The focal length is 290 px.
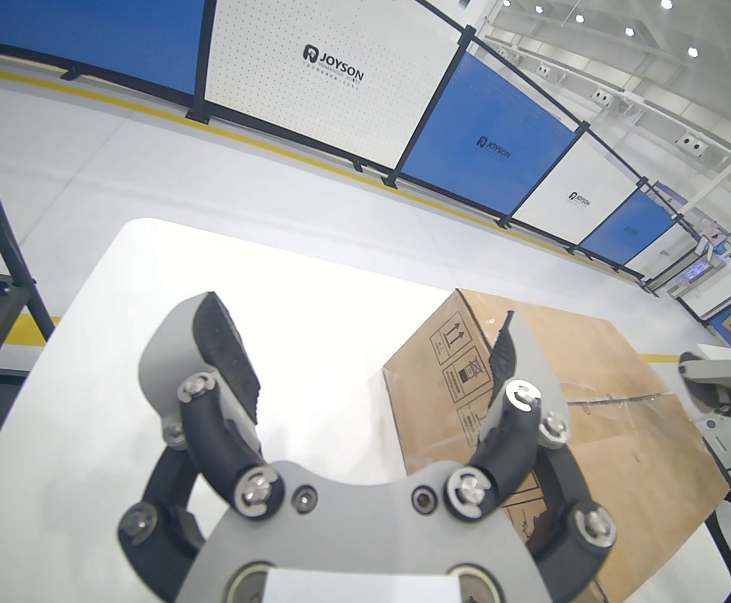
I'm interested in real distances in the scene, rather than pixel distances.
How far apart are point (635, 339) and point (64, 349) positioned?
3.856 metres

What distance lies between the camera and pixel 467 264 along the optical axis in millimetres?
2142

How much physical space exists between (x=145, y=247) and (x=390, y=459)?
0.385 m

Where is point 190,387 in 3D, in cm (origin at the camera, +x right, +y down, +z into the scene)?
(-4.4, 2.2, 7.1)

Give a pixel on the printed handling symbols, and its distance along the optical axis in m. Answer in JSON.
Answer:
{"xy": [452, 350], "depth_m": 0.260}

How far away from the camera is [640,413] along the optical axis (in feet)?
0.874

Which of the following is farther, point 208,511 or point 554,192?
point 554,192

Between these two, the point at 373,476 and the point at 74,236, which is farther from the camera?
the point at 74,236

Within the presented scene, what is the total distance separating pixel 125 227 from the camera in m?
0.346

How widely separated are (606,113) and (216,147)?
6505 millimetres

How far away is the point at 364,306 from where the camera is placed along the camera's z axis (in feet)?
1.459

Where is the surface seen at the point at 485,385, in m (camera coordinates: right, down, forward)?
(0.093, 0.065, 0.221)

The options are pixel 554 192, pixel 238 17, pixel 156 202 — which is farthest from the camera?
pixel 554 192

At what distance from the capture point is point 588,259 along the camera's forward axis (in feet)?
12.693

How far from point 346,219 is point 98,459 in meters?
1.742

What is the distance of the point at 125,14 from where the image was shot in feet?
4.347

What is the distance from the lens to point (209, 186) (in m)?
1.450

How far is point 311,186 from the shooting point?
1.896 metres
